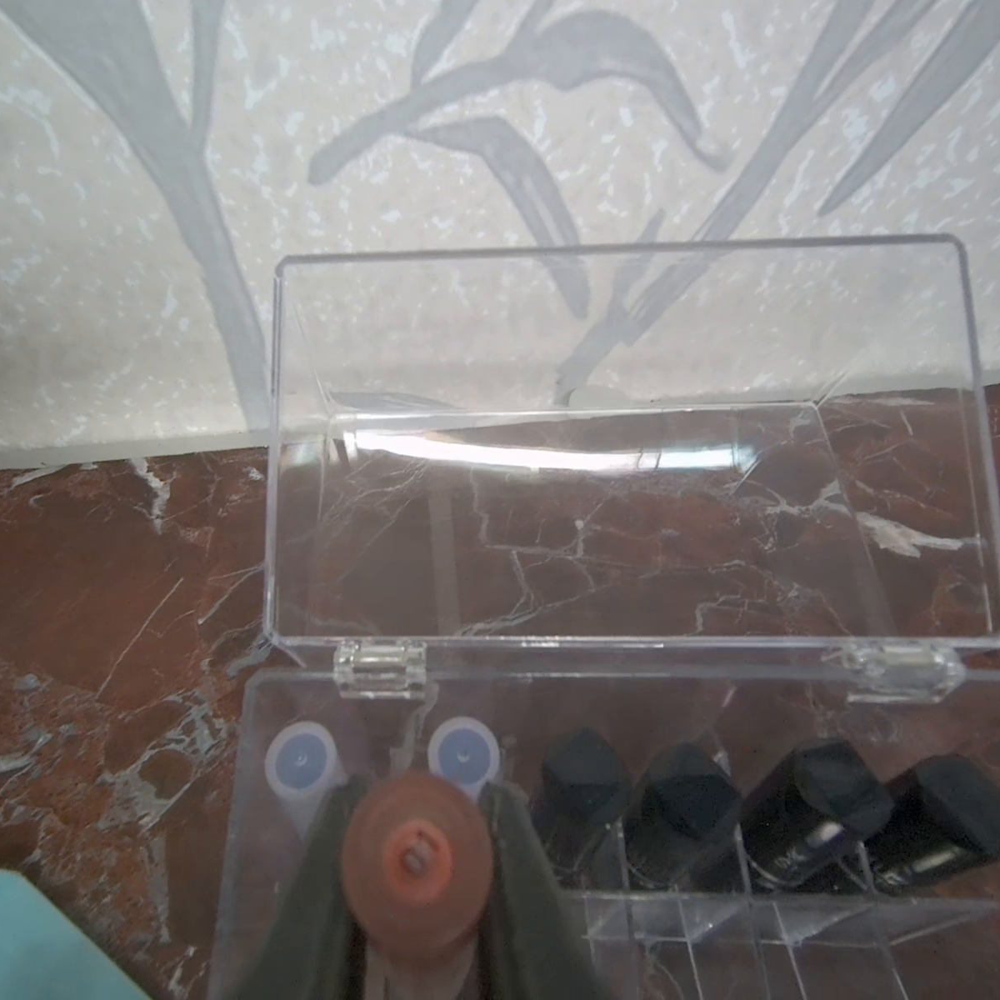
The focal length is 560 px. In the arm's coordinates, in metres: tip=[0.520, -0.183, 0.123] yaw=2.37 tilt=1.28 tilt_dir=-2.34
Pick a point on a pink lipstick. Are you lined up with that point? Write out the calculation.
Pink lipstick: at (414, 853)
Spot straight below the gripper: (431, 955)
Error right in the picture ≈ 0.000 m
Error up in the picture ≈ -0.013 m, after correcting for the viewing angle (in raw pixels, the point is above the landing spot)
Picture right, in the arm's axes = (cos(yaw), sin(yaw)) = (cos(2.37), sin(2.37)) = (-0.717, 0.697)
Picture up, in the arm's axes = (-sin(yaw), cos(yaw)) = (-0.697, -0.717)
Move = error right × picture right + error up × picture up = 0.000 × (-0.717, 0.697) + (-0.013) × (-0.697, -0.717) = (0.009, 0.009) m
Goal = tip + move = (0.520, -0.183) + (0.009, 0.009) = (0.529, -0.174) m
Length of the move = √(0.009² + 0.009²) = 0.013 m
Lined up (within 0.02 m)? 0.013 < 0.02, so yes
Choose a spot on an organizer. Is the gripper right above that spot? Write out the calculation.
Organizer: at (880, 936)
Spot straight below the gripper: (431, 955)
Error right in the picture ≈ 0.137 m
Error up in the picture ≈ 0.004 m
Picture right, in the arm's axes = (cos(yaw), sin(yaw)) = (cos(2.37), sin(2.37)) = (-0.717, 0.697)
Picture up, in the arm's axes = (-sin(yaw), cos(yaw)) = (-0.697, -0.717)
Move = error right × picture right + error up × picture up = 0.137 × (-0.717, 0.697) + 0.004 × (-0.697, -0.717) = (-0.101, 0.093) m
Goal = tip + move = (0.520, -0.183) + (-0.101, 0.093) = (0.419, -0.090) m
Length of the move = √((-0.101)² + 0.093²) = 0.137 m
Lined up (within 0.02 m)? 0.137 ≥ 0.02, so no
